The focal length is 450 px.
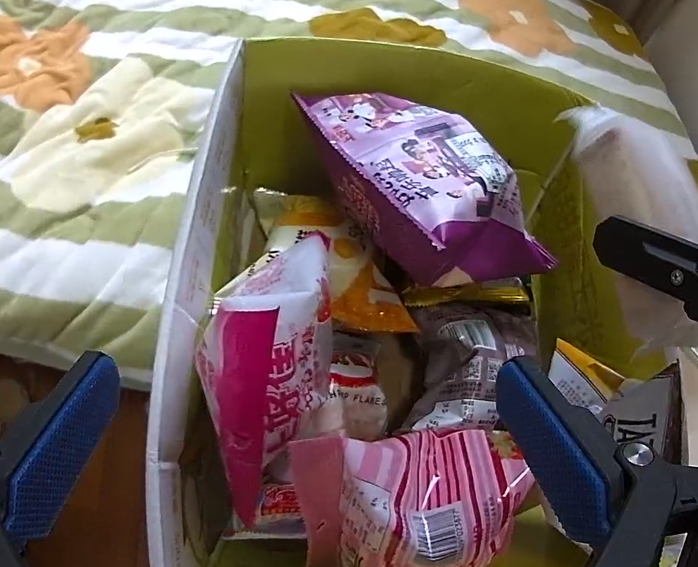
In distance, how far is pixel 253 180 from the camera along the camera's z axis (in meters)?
0.289

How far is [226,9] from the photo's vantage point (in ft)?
2.211

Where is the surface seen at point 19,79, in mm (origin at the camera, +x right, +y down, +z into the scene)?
(-510, -306, 506)

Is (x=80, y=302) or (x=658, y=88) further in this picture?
(x=658, y=88)

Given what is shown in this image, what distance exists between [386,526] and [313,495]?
1.31 inches

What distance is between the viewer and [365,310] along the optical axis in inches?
9.21

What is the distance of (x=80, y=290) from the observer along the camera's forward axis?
1.440 feet

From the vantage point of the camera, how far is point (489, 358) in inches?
9.27

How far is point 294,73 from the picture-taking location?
0.243 meters

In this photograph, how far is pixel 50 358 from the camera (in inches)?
18.51

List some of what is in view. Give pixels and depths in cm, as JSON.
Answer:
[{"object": "striped pink bag", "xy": [411, 504], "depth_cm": 17.3}, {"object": "purple bag", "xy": [418, 177], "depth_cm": 20.2}, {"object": "bed", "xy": [16, 90], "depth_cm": 49.7}]

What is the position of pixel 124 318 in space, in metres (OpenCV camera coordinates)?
(-0.241, 0.043, 0.446)

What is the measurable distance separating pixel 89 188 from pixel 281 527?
19.17 inches

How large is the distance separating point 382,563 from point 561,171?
0.288 meters

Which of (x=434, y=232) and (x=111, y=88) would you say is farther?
(x=111, y=88)

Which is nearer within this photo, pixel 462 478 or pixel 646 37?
pixel 462 478

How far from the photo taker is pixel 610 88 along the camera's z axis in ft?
2.780

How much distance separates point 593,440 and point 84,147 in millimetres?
631
